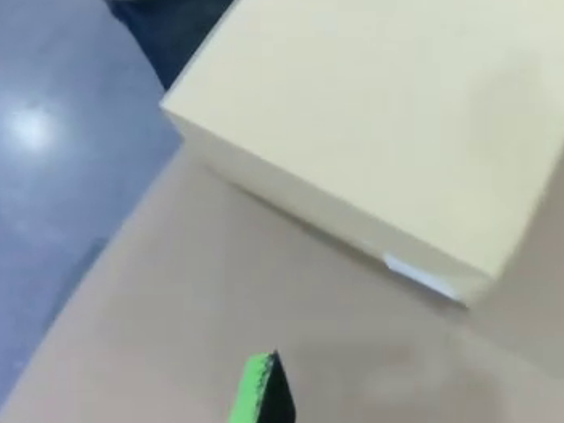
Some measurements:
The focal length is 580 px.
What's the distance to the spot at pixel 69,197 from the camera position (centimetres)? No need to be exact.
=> 155
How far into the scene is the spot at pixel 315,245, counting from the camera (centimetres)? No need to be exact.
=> 43
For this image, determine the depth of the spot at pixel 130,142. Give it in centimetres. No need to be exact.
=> 157
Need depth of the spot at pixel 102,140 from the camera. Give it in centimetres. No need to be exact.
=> 159
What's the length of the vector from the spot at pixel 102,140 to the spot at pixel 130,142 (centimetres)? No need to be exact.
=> 9
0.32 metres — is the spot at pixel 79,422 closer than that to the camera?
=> no
